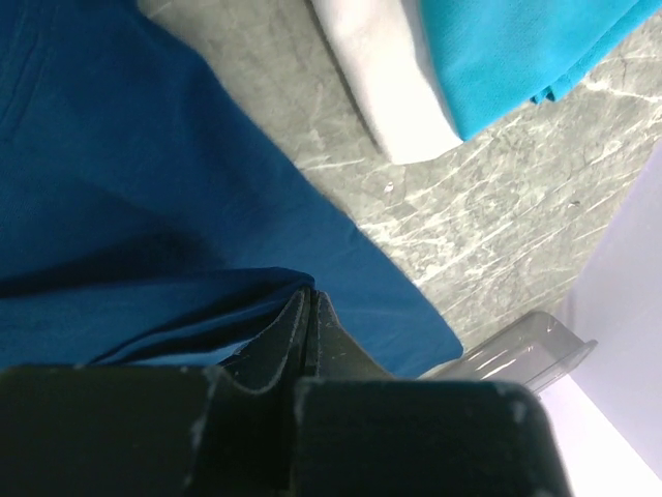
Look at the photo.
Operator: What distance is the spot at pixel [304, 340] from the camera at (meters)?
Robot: 0.099
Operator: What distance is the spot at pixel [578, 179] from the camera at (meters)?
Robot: 0.354
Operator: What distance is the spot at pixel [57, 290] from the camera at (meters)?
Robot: 0.164
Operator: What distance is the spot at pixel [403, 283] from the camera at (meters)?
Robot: 0.332
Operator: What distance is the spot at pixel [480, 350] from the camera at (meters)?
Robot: 0.645
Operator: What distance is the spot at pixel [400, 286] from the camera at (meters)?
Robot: 0.333
